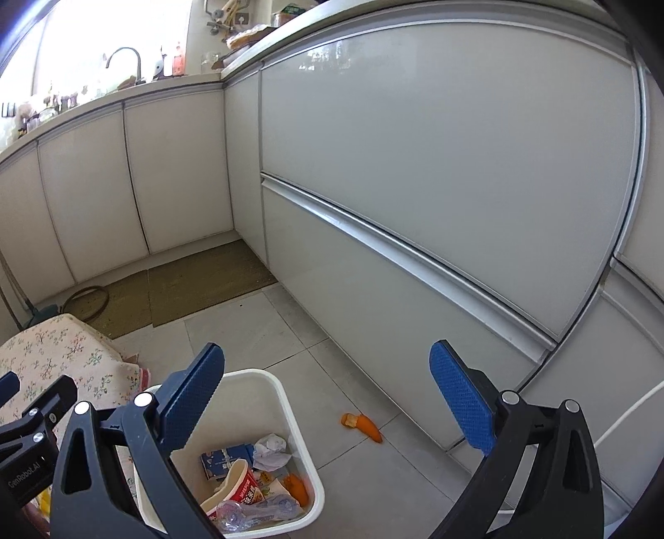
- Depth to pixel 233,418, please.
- 35.2 cm
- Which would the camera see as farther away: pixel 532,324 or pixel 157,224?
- pixel 157,224
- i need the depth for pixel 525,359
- 21.2 cm
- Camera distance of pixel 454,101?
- 19.9 cm
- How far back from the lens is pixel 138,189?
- 74.2 cm
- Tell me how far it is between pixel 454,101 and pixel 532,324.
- 24.8 cm
